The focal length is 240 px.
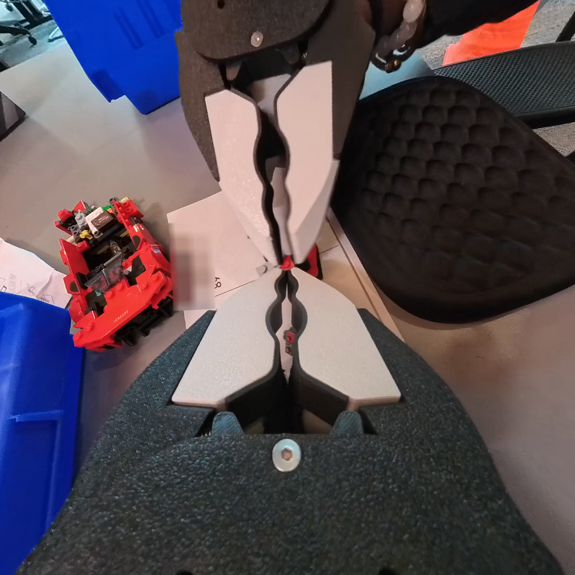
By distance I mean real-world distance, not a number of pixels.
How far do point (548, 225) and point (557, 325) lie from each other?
52mm

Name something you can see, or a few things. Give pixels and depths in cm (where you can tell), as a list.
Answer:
- black dimpled seat cushion [451, 202]: 14.1 cm
- half-built red lego car [115, 280]: 15.7 cm
- grey plate [263, 269]
- instruction booklet [224, 236]: 19.0 cm

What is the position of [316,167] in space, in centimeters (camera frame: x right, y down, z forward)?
(1.4, -5.8, 11.7)

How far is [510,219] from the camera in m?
0.130

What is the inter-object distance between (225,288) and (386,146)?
0.486ft

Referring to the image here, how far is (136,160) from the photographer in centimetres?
25.2

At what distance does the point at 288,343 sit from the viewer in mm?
148

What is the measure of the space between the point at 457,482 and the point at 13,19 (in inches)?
189.06

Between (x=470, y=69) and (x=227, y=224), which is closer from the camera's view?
(x=227, y=224)

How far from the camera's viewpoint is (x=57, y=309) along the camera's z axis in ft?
0.494

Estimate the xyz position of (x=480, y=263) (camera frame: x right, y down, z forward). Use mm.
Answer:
(100, -13, 125)

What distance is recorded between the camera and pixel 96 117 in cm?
30.1

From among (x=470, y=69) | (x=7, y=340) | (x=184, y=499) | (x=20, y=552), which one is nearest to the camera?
(x=184, y=499)

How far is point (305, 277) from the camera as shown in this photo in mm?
116

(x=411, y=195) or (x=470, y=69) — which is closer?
(x=411, y=195)

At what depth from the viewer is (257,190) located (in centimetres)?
12.6

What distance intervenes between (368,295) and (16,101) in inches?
23.27

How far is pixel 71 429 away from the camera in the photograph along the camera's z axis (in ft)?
0.483
